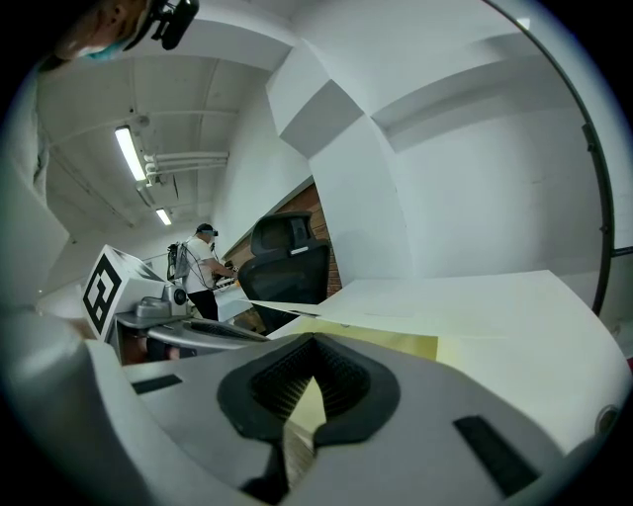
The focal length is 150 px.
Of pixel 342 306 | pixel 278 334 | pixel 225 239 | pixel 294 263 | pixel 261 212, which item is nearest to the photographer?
pixel 278 334

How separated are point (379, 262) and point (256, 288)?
537mm

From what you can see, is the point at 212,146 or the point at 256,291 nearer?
the point at 256,291

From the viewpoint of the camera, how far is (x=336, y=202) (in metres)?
0.725

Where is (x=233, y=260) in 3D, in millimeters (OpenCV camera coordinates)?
(-1981, 141, 3354)

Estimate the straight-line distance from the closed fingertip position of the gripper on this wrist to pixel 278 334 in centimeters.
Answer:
33.0

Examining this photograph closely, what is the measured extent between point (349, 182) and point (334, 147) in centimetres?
20.1

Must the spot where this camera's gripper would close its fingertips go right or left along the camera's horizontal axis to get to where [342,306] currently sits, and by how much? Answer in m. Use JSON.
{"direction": "right", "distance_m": 0.099}

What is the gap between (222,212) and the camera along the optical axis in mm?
2834

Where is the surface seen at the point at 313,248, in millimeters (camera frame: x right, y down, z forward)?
(-12, -29, 711)

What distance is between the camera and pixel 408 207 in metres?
0.556

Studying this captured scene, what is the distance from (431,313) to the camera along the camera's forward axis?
298 mm

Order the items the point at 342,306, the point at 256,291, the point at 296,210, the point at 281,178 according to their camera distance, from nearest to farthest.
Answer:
the point at 342,306, the point at 256,291, the point at 281,178, the point at 296,210

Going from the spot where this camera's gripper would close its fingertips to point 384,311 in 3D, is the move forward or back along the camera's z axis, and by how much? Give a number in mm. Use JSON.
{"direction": "forward", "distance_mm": 280}

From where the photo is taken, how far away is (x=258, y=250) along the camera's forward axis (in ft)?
1.970

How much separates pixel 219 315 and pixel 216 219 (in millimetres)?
3522

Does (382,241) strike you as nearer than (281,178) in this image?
Yes

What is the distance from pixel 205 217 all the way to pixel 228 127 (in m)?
3.716

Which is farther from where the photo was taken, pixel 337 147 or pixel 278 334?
pixel 337 147

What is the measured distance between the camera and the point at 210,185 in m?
2.978

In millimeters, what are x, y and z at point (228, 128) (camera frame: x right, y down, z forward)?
(-1344, -1958, 1710)

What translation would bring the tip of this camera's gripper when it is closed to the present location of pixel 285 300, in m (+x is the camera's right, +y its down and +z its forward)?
(-0.137, 0.168, 0.578)

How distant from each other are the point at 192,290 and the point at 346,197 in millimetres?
1406

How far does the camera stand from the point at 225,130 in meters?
1.721

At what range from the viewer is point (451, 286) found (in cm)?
37.7

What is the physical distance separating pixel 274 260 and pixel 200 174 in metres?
3.439

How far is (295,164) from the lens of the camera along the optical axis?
3.170 feet
